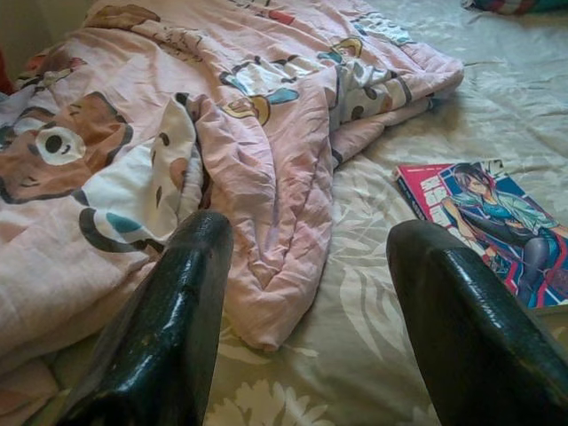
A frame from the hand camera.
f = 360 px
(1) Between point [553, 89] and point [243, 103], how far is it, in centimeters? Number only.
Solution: 58.9
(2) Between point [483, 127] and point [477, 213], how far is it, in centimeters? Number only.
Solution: 22.2
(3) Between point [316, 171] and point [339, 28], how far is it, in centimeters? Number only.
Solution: 54.4
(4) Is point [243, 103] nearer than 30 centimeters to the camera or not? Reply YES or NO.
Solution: NO
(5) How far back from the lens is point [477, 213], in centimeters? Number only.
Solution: 38.3
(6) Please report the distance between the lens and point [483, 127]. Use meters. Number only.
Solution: 0.535
